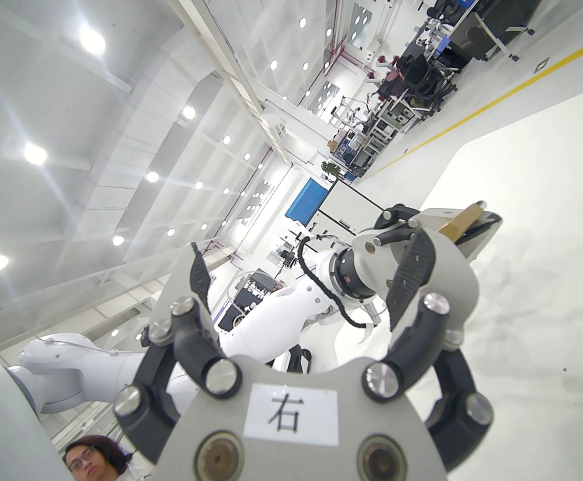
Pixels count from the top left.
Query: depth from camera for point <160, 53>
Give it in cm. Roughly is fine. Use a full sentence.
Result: The camera is separated from point <160, 53> by 252 cm.
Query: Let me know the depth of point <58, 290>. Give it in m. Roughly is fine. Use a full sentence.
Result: Point <58, 290> sits 2.96 m from the camera.
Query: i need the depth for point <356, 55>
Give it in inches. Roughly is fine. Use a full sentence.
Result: Relative to the camera, point <356, 55> sits at a depth of 220 in.
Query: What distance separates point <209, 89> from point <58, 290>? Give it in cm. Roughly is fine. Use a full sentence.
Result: The distance of point <209, 89> from point <58, 290> is about 394 cm.
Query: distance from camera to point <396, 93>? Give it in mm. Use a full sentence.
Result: From the viewpoint of this photo, point <396, 93> is 4134 mm away.
